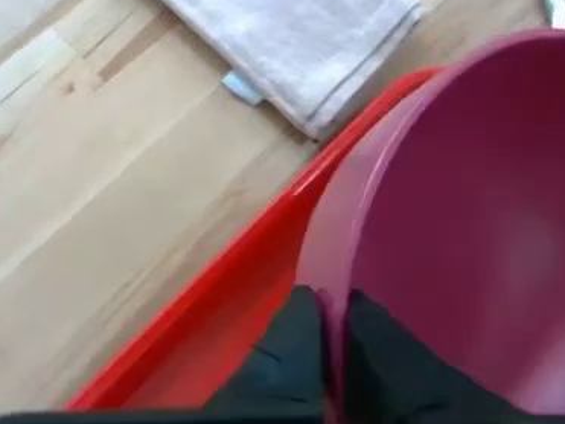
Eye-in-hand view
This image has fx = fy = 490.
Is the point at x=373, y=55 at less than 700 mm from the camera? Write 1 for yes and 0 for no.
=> 1
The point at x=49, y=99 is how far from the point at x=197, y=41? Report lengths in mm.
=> about 92 mm
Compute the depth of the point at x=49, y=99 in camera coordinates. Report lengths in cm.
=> about 28.1 cm
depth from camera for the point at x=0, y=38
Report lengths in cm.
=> about 27.8 cm
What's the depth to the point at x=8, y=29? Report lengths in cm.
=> about 28.0 cm
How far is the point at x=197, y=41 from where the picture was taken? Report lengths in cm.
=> about 30.4 cm
